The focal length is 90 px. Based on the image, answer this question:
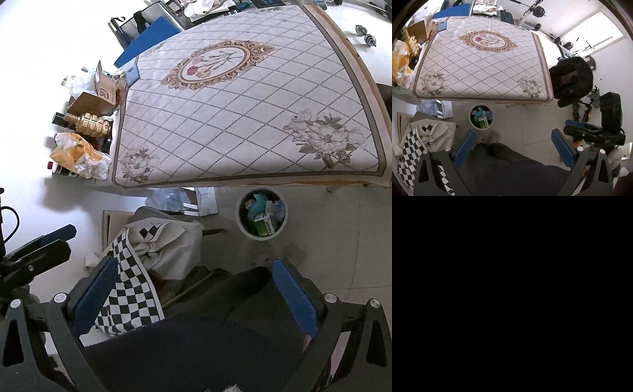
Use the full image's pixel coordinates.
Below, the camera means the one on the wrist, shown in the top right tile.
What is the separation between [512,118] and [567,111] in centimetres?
139.6

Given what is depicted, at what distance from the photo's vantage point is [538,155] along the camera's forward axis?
1293 mm

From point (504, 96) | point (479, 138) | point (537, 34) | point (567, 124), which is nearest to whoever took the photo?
point (567, 124)

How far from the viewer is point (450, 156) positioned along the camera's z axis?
0.054 metres

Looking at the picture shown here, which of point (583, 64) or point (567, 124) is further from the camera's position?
point (583, 64)

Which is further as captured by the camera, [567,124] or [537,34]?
[537,34]

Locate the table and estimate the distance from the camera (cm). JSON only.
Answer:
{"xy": [485, 66], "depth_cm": 42.9}

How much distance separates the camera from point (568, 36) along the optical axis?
2.185 metres

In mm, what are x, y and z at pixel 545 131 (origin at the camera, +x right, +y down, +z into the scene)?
(546, 498, 1451)

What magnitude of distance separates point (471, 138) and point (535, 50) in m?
0.750

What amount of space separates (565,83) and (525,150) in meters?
1.089

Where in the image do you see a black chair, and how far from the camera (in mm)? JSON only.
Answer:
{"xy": [573, 81], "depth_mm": 924}

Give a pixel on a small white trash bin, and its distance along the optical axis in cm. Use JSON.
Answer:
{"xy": [481, 117], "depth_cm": 85.4}

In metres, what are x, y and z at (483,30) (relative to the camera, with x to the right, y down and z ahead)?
(-0.209, -0.500, 0.469)

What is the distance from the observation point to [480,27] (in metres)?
0.465

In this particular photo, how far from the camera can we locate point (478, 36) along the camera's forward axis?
44.3cm

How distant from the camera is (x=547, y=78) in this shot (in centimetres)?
61.3

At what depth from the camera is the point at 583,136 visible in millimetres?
113

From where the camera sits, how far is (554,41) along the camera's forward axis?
8.183 feet

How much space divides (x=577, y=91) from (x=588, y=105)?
1117 millimetres
